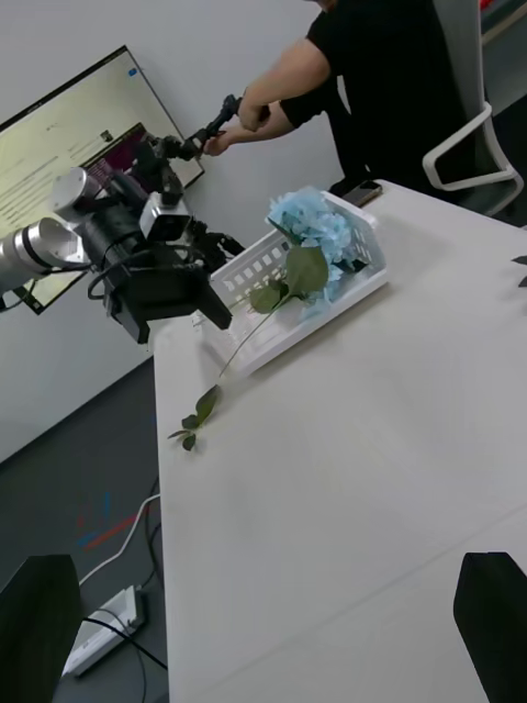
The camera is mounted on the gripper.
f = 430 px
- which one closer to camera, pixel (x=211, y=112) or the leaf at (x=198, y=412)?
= leaf at (x=198, y=412)
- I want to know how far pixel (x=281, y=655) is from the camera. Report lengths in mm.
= 440
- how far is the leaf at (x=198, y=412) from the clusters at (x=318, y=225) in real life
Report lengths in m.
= 0.409
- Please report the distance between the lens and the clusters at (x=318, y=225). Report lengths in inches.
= 31.1
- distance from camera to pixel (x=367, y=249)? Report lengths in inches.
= 31.4
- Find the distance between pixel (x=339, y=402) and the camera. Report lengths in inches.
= 25.2
